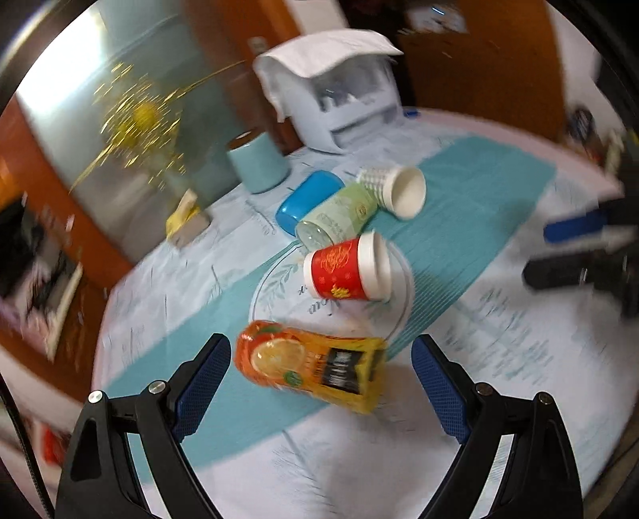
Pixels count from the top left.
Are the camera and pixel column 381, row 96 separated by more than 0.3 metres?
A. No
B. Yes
B. Yes

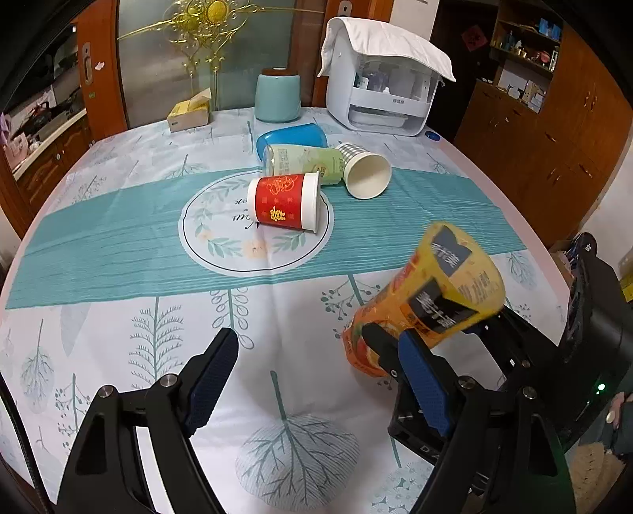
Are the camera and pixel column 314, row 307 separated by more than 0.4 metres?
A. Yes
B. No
B. No

